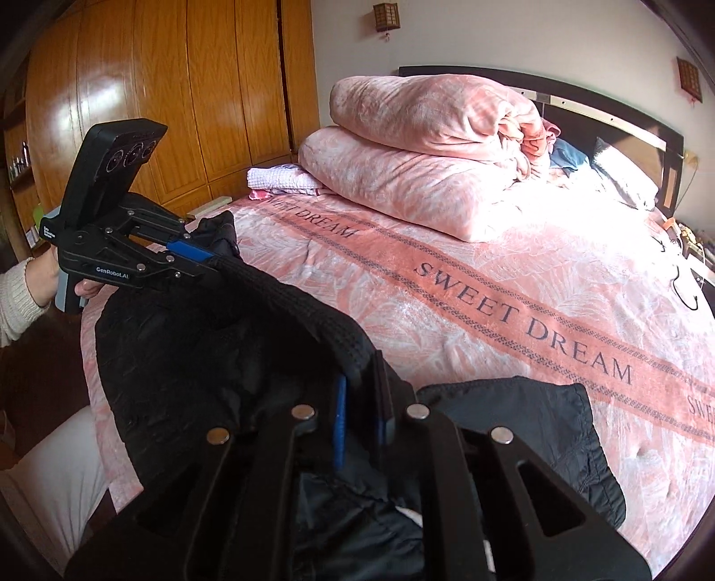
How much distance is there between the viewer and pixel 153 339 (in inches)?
12.93

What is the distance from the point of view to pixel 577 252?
49.7cm

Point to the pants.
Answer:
(201, 358)

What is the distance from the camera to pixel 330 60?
171.1 centimetres

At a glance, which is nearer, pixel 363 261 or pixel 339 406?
pixel 339 406

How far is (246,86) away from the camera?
1.47m

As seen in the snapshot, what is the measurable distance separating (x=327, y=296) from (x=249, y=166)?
6.271 ft

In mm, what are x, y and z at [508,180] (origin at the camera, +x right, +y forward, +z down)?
(394, 600, -298)

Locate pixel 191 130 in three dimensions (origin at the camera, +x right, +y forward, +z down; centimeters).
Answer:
(-112.0, 134.3, -109.8)

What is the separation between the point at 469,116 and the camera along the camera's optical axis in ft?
1.39

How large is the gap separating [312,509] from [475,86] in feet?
2.38

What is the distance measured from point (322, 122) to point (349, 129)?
1.86 m

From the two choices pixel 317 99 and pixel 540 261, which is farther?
pixel 317 99

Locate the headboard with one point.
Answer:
(581, 98)

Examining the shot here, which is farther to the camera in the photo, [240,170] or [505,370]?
[240,170]

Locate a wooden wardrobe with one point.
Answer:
[179,90]

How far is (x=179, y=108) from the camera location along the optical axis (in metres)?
1.18

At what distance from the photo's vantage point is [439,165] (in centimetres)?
52.8

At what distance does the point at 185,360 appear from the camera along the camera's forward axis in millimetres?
297

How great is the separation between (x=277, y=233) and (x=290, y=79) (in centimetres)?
199.3
